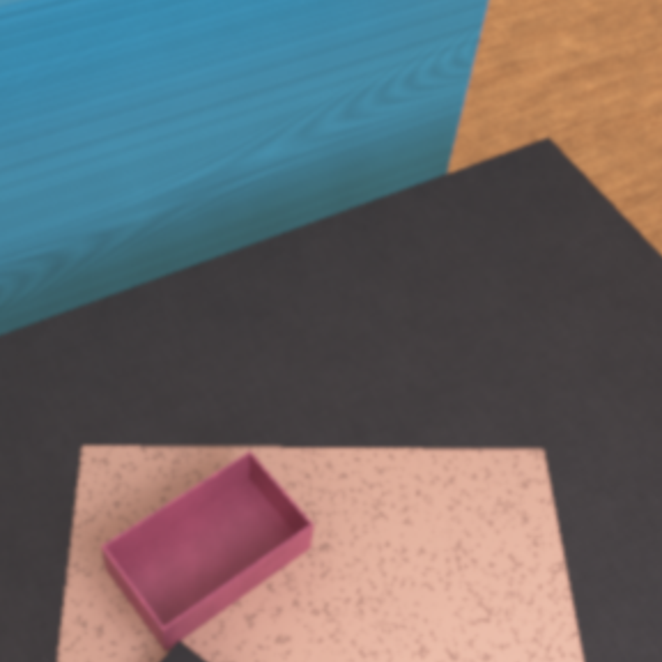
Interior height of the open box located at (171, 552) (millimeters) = 36
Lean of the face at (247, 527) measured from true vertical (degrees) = 90
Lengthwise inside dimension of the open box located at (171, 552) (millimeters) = 124
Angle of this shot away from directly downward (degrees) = 38
